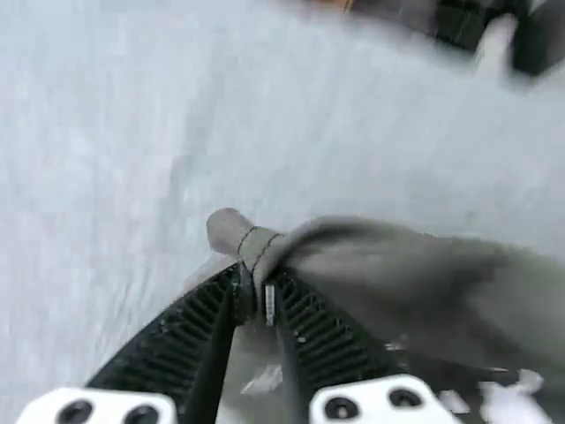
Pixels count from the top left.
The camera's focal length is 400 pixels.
What's the distance to the grey counter at 133,132 from the camera position, in m?
Answer:
~0.347 meters
Is the camera more than 0.71 meters away from the spot at pixel 351,88?
Answer:
no
how far away is the spot at pixel 48,193 from the camera in this shot
Measure in m.
Answer:
~0.329 meters
What's the straight distance from the spot at pixel 484,152 over to the grey counter at 133,132, in m?
Answer:
~0.320 meters
